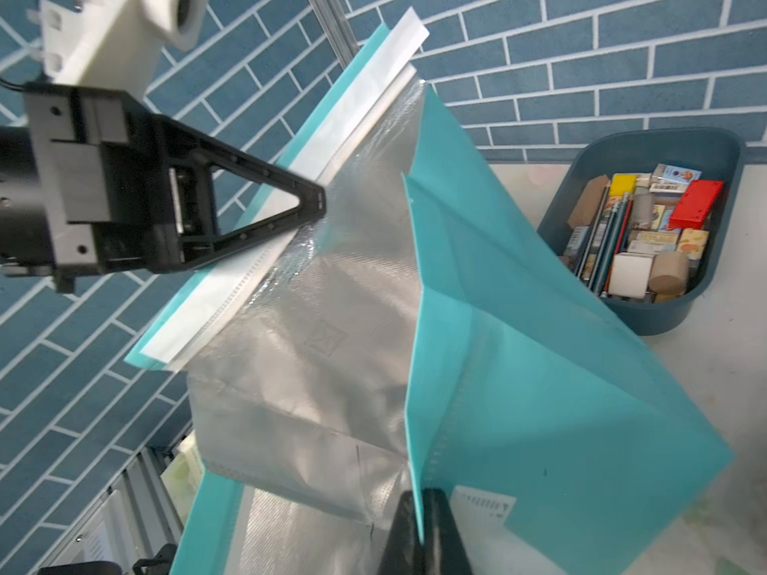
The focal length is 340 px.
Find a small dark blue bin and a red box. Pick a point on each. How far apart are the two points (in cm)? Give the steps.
Small dark blue bin: at (708, 148), depth ≈ 39.6 cm
Red box: at (701, 194), depth ≈ 37.3 cm
Gap across the image ≈ 6.4 cm
Depth gap = 39.6 − 37.3 = 2.3 cm
Straight-line distance = √(gap across the image² + depth gap²) = √(6.4² + 2.3²) = 6.8 cm
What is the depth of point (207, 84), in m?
0.523
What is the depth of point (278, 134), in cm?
61.9
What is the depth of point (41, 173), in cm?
13.5
